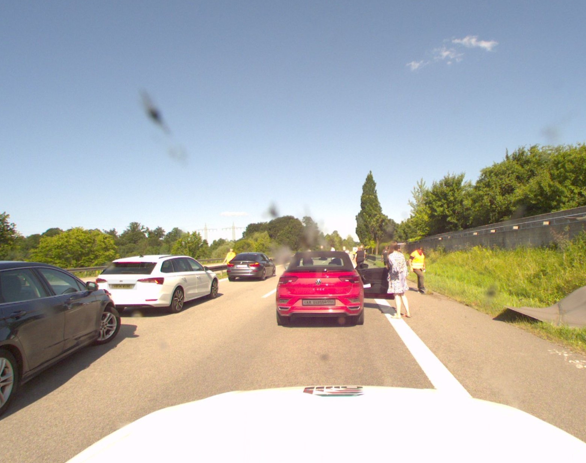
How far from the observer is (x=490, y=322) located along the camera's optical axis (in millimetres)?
7047

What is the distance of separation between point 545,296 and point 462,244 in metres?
14.7

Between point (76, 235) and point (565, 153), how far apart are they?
4579 centimetres

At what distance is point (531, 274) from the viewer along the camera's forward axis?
1175cm

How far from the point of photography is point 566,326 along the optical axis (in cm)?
589

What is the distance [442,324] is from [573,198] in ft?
39.8

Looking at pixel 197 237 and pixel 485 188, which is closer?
pixel 485 188

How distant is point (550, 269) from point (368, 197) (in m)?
53.1

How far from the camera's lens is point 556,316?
7.25 m

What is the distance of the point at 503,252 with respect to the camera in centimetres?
1685

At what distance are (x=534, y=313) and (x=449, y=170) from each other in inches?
957

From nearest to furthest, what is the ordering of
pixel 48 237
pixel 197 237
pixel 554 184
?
pixel 554 184, pixel 48 237, pixel 197 237

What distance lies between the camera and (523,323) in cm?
665

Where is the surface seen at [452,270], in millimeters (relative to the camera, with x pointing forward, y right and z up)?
(20025, 9264, -2199)

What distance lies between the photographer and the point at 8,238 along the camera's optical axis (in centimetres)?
3506

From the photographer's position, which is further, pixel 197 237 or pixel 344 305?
pixel 197 237

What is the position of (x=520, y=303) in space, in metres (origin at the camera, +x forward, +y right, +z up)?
(9.39, 6.31, -1.96)

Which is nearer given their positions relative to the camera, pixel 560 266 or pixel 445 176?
pixel 560 266

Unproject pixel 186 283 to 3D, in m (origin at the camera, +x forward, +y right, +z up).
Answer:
(9.97, -2.76, -1.37)

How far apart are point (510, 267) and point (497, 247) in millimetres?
4176

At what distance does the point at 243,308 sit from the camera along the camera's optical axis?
9691 mm

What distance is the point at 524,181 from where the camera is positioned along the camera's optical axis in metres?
19.3

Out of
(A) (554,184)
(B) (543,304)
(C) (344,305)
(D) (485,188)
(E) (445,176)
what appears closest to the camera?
(C) (344,305)
